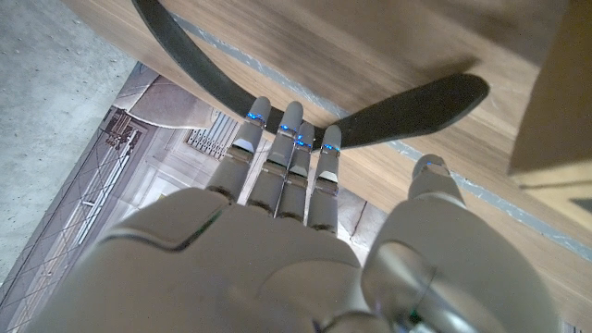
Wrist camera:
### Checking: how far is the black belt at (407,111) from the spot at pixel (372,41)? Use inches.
1.8 in

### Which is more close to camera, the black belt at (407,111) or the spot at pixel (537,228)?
The black belt at (407,111)

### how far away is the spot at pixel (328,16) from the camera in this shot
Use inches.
4.9 in

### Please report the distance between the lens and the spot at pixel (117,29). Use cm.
37.3 cm

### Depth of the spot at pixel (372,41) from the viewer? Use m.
0.125 m

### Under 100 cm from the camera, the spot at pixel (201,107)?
Yes

